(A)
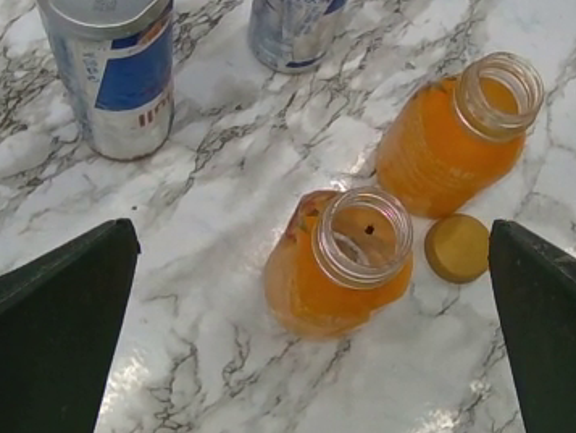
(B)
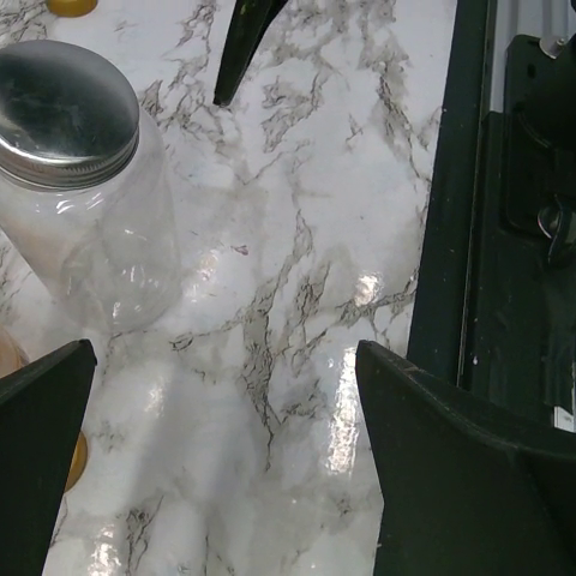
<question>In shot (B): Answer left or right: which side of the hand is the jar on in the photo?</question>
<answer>left</answer>
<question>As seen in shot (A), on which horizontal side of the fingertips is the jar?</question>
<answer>right</answer>
